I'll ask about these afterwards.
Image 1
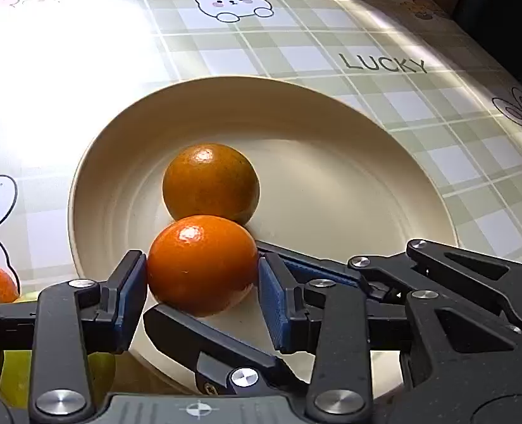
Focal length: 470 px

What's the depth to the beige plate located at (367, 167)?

The beige plate located at (367, 167) sits about 0.274 meters away.

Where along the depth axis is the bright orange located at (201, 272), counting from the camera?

Roughly 0.139 meters.

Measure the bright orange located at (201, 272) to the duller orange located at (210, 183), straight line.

~0.067 meters

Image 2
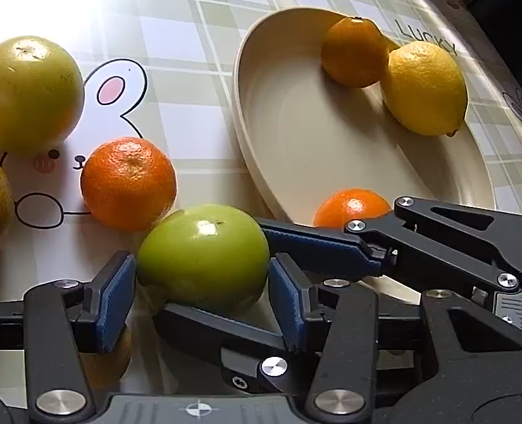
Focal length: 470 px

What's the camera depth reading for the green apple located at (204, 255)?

It's roughly 0.141 meters from the lens.

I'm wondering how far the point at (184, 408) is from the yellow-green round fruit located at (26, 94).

Approximately 0.127 meters.

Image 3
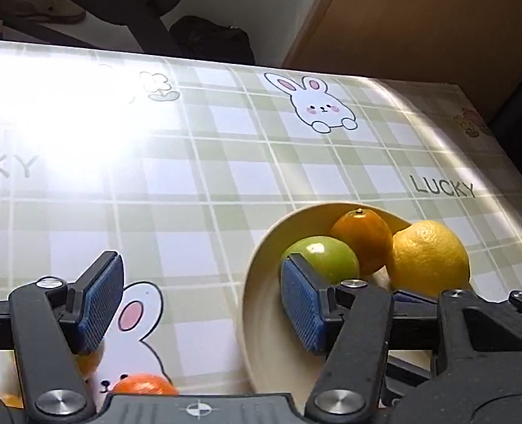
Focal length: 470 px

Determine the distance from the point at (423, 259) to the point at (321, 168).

I get 0.125 meters.

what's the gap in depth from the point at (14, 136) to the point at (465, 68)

0.313 meters more distance.

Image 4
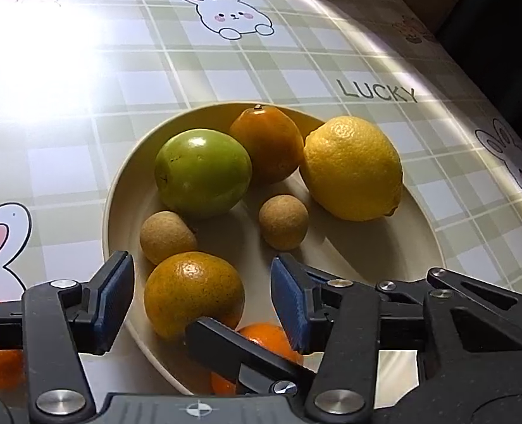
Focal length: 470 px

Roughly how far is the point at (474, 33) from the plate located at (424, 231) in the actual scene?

Just about 0.409 meters.

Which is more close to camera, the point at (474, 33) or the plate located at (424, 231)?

The plate located at (424, 231).

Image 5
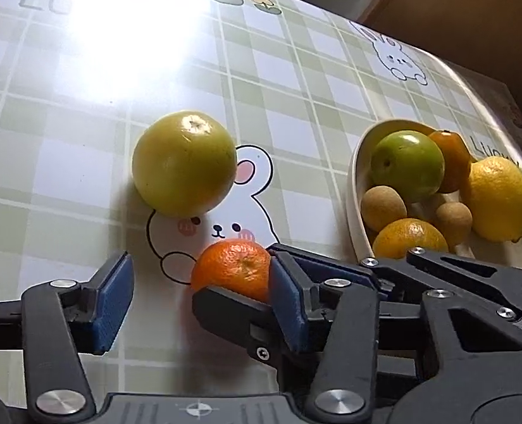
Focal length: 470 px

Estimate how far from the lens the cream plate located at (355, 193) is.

I'd say 0.245 meters.

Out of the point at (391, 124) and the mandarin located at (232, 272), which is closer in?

The mandarin located at (232, 272) sits closer.

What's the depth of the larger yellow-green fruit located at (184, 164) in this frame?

The camera is 0.185 meters from the larger yellow-green fruit located at (184, 164).

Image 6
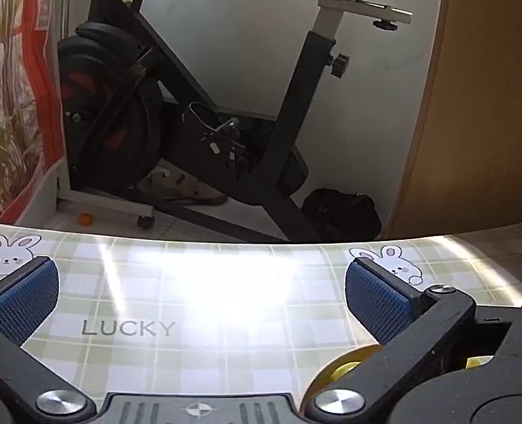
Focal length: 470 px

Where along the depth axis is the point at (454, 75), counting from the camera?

It's roughly 0.598 meters from the lens.

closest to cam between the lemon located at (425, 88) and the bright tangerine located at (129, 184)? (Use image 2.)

The bright tangerine, I think.

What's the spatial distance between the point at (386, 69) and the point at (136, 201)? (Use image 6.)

roughly 0.810 meters

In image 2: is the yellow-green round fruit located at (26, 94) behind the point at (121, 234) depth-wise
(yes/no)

No.

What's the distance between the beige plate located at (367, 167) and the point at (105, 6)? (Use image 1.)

Best guess: 0.235 meters.

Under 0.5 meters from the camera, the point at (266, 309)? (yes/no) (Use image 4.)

Yes.

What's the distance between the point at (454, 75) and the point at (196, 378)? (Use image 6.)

roughly 0.504 meters

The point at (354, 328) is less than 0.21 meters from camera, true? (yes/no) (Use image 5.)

Yes.

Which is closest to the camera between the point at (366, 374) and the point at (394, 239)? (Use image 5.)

The point at (366, 374), it seems.

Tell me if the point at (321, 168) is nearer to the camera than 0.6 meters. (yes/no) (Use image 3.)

Yes.

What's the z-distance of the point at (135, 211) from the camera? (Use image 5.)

Looks like 0.204 meters.

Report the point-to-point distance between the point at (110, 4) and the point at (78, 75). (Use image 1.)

approx 0.098 meters

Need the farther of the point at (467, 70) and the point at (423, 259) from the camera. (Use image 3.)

That would be the point at (467, 70).

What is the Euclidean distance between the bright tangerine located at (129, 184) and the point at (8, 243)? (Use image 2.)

Roughly 0.051 meters in a straight line.

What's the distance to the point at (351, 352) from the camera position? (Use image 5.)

I'd say 0.079 meters.

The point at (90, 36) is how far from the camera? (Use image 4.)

0.302 meters or so.

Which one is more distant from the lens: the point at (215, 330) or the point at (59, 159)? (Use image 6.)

The point at (59, 159) is further.

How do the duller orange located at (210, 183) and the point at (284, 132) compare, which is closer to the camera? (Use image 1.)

The nearer one is the duller orange located at (210, 183).

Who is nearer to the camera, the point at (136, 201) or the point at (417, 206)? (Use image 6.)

The point at (417, 206) is closer.

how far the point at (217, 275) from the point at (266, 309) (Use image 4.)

Close to 0.052 meters.

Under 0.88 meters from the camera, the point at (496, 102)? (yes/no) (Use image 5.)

Yes.

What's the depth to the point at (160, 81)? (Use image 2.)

The depth is 0.225 meters.

